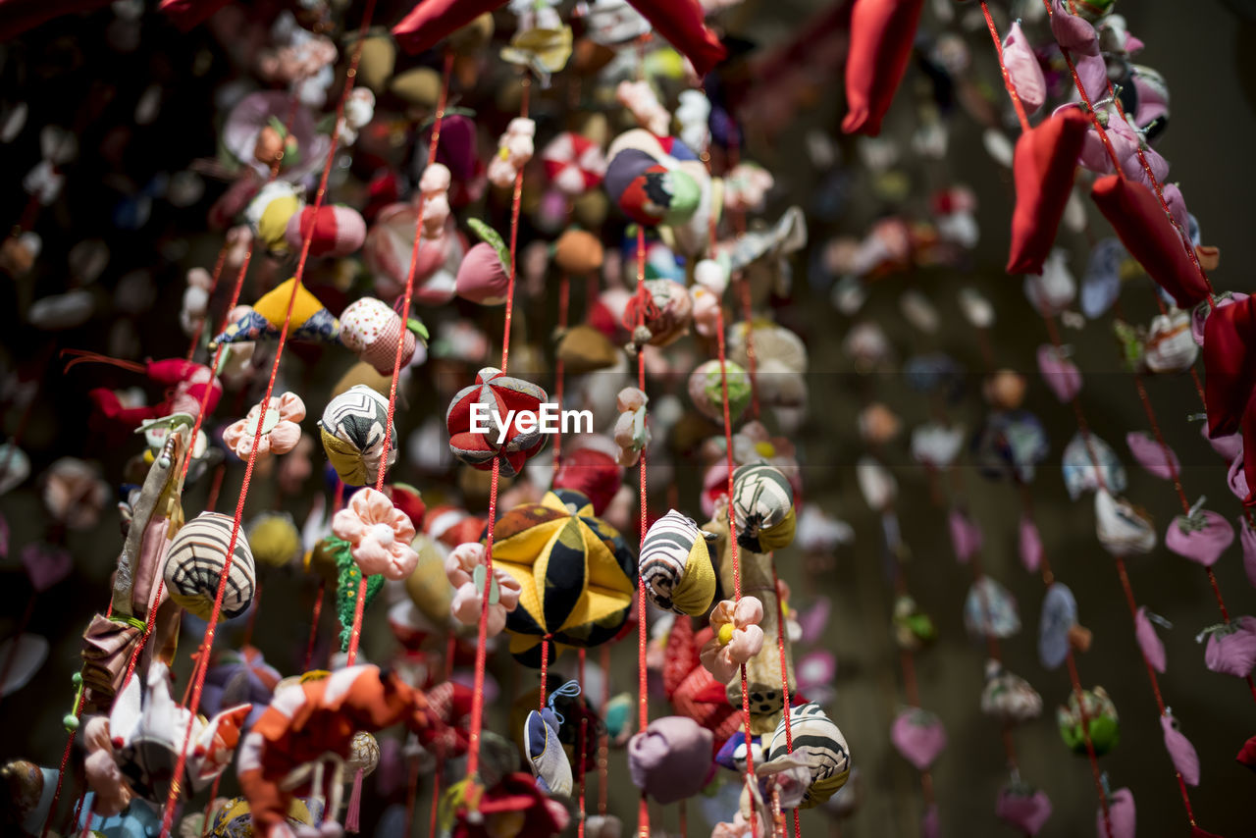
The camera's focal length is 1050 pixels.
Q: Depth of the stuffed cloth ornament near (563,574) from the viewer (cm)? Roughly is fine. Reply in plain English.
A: From where the picture was taken, the stuffed cloth ornament near (563,574) is about 51 cm away.
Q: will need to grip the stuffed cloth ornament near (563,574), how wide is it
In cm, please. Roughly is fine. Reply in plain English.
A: The true width of the stuffed cloth ornament near (563,574) is 7 cm.
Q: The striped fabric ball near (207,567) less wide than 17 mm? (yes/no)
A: No.
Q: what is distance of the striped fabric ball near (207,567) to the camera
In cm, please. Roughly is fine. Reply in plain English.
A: The camera sees the striped fabric ball near (207,567) at a depth of 47 cm.
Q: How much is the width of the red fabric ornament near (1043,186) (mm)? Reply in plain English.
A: For the red fabric ornament near (1043,186), the width is 26 mm.
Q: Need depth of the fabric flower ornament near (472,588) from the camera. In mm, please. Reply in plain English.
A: The depth of the fabric flower ornament near (472,588) is 446 mm.
